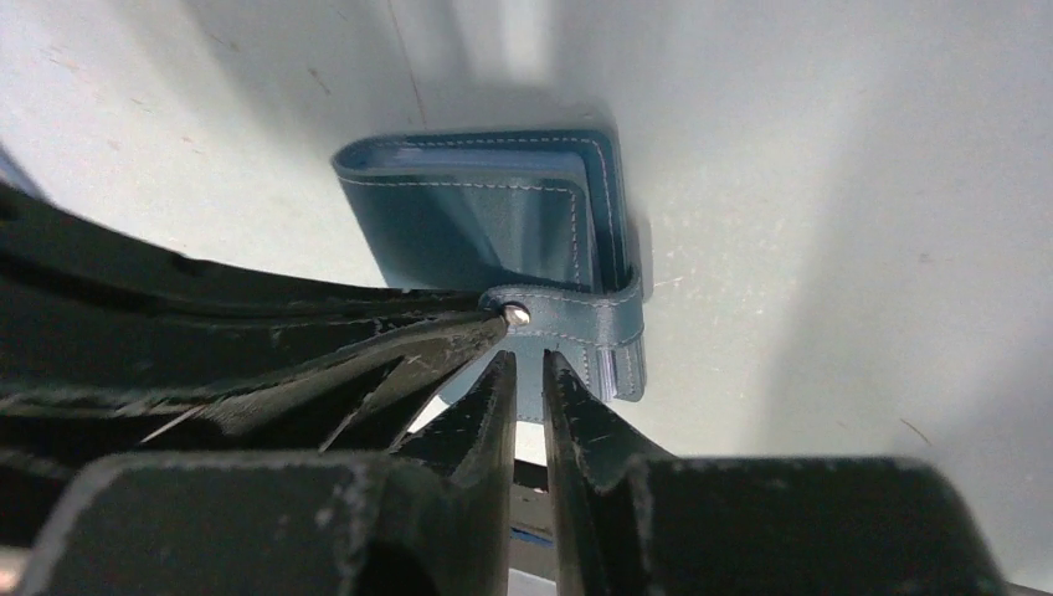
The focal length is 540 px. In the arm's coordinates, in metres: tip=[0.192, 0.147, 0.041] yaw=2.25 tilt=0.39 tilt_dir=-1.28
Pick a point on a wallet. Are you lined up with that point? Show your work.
Wallet: at (488, 207)
Where the gripper would land: (544, 331)
Offset right in the picture ≈ -0.017 m
Offset up in the picture ≈ 0.038 m
Picture right, in the arm's axes = (cos(yaw), sin(yaw)) = (cos(2.25), sin(2.25)) = (-0.628, 0.778)
Picture up, in the arm's axes = (-sin(yaw), cos(yaw)) = (-0.778, -0.628)
Move = offset right × picture right + offset up × picture up = -0.017 × (-0.628, 0.778) + 0.038 × (-0.778, -0.628) = (-0.019, -0.037) m
Goal = tip + move = (0.192, 0.147) + (-0.019, -0.037) = (0.173, 0.110) m
Distance to move = √((-0.019)² + (-0.037)²) = 0.042 m
Lined up (within 0.02 m)? 0.042 ≥ 0.02, so no
